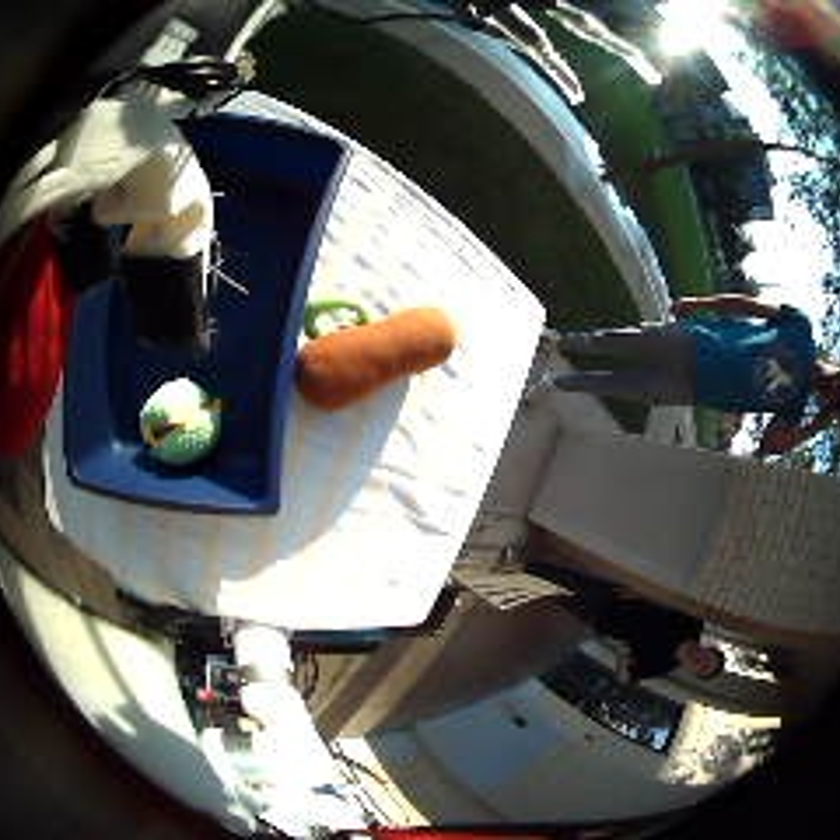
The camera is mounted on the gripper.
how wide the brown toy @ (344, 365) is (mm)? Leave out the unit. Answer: 67
